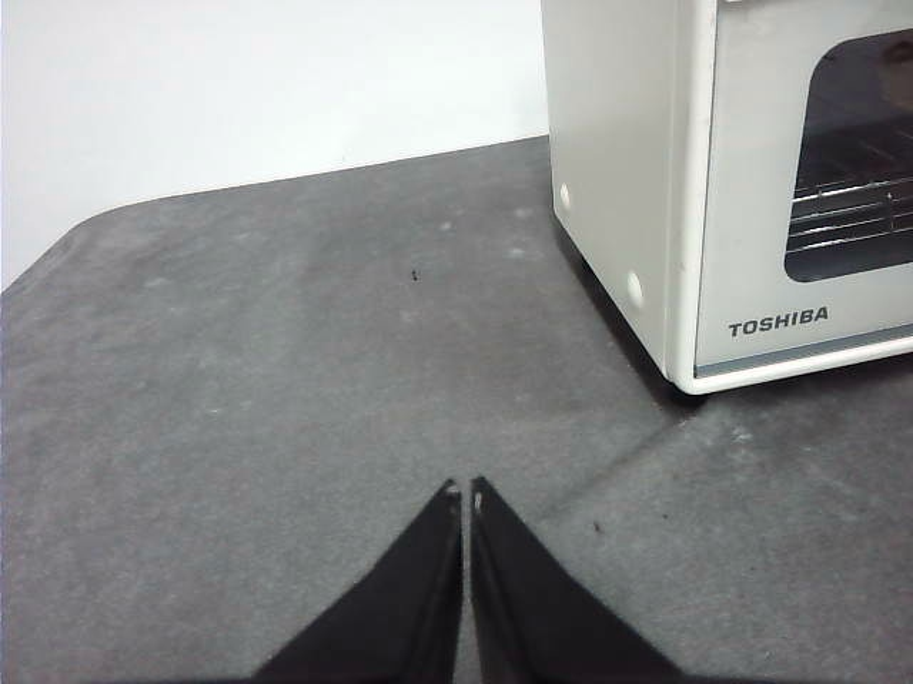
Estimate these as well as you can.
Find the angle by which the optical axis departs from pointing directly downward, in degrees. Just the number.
58

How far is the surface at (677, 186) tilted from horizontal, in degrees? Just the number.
90

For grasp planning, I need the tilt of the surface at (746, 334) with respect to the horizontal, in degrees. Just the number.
88

